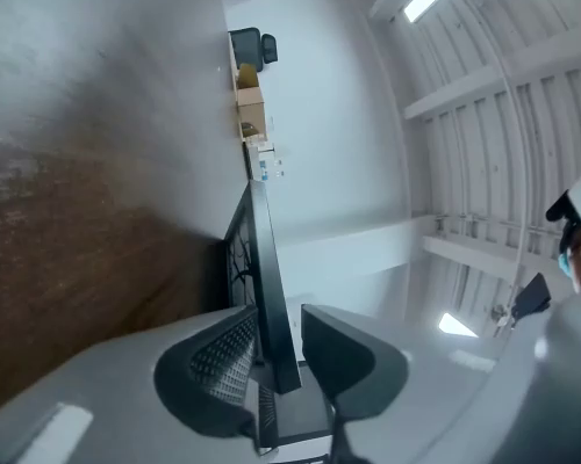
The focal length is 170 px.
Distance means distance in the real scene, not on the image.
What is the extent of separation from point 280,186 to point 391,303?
1.922 m

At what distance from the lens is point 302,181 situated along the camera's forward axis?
1602 mm

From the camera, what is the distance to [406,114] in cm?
153.4

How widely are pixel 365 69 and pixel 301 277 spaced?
2.354 metres

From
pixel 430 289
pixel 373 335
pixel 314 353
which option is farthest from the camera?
pixel 430 289

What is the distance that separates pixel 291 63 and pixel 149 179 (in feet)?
7.044

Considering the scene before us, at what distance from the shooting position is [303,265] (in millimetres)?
1546

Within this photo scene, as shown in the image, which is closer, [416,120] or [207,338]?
[207,338]

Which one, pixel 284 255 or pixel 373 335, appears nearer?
pixel 373 335

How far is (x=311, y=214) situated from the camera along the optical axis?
5.453 ft

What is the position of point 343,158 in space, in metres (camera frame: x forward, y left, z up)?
(1.591, -0.519, 0.718)

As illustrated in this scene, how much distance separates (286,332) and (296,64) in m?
2.199

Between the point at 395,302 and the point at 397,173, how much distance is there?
1.552 meters

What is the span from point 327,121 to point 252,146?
105.3cm

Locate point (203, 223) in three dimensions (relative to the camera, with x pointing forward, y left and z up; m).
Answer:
(0.163, 0.086, 0.008)

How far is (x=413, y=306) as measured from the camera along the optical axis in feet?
6.432

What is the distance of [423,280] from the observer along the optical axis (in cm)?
187.9

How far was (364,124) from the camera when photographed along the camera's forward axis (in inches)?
60.75

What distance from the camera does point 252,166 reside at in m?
0.906

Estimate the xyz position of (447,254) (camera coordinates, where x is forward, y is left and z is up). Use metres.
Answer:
(1.400, -1.554, -0.239)

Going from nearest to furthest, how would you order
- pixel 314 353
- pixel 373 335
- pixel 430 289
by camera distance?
1. pixel 373 335
2. pixel 314 353
3. pixel 430 289

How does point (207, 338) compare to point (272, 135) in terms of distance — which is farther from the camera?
point (272, 135)

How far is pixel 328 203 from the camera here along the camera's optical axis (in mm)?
1657
